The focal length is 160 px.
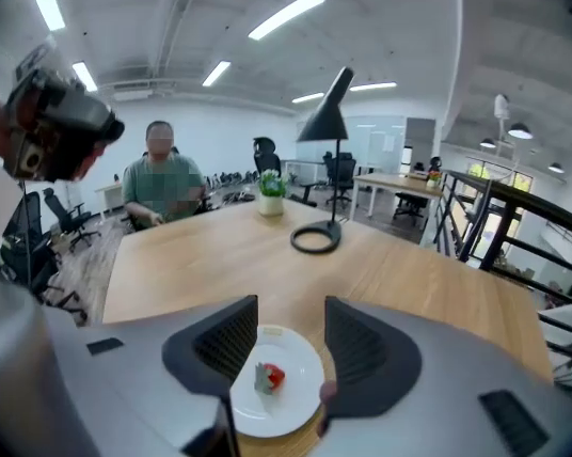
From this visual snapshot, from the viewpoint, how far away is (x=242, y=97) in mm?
4203

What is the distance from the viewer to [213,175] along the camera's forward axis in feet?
15.57

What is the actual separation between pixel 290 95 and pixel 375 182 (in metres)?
5.79

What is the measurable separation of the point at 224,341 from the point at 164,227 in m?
0.70

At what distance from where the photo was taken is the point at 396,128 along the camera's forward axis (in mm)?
3601

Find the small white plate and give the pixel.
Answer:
(291,409)

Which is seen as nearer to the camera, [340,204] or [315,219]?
[315,219]

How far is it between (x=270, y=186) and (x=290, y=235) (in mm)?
246

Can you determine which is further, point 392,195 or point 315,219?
point 392,195

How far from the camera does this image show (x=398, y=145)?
375.8cm

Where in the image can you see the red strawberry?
[272,375]

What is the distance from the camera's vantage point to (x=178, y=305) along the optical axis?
0.886ft

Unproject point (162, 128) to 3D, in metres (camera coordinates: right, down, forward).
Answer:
(-0.819, -0.644, 0.791)

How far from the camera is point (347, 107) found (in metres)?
4.26

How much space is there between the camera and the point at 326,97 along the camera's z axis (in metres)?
0.35

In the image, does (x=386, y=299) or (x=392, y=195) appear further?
(x=392, y=195)

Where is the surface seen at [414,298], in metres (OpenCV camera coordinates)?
(0.270, 0.152, 0.268)

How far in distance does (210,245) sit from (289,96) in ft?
22.61

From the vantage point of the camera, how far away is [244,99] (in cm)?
426.3
